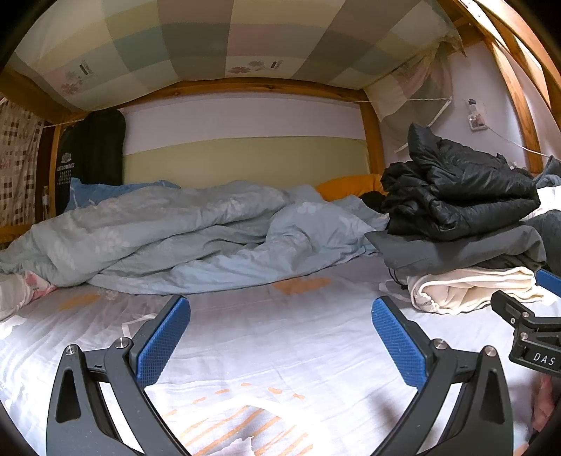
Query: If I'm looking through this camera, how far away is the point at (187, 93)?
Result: 91.6 centimeters
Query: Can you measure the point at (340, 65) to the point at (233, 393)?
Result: 123.0 centimeters
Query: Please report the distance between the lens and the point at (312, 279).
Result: 50.7 centimeters
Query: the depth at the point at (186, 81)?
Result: 85.3 centimeters
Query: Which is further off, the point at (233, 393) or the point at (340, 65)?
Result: the point at (340, 65)
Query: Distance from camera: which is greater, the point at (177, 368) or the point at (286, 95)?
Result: the point at (286, 95)
